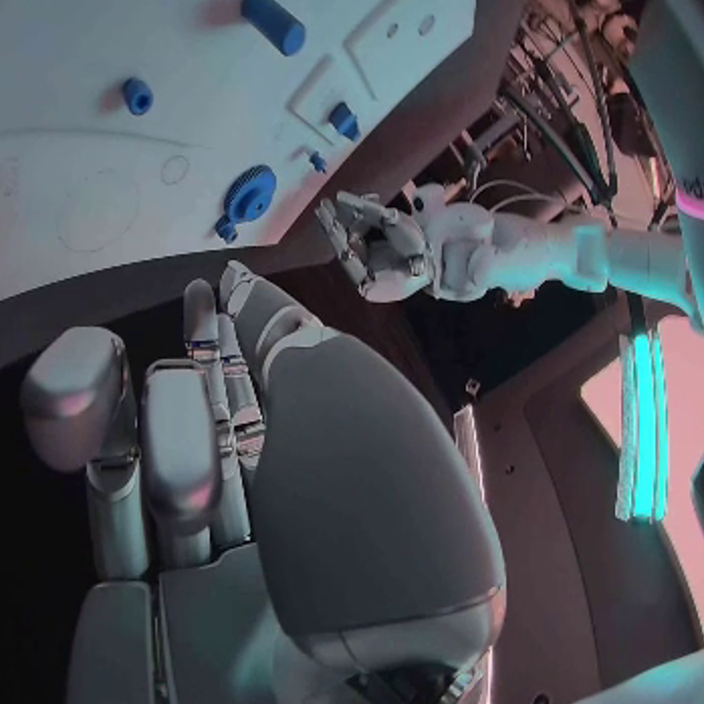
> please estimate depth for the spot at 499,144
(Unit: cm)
135.5 centimeters.
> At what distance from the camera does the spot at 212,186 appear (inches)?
8.2 inches.
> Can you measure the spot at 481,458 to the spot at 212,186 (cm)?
284.8 centimeters.
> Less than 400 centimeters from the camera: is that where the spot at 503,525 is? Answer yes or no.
Yes.
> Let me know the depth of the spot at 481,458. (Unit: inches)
98.0 inches.
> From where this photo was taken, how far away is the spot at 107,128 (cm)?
9.2 centimeters.
